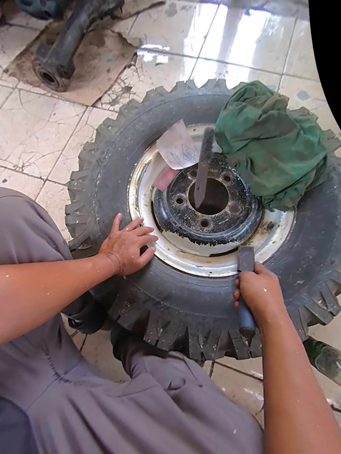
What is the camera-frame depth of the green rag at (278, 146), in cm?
46.6
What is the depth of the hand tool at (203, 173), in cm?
49.3
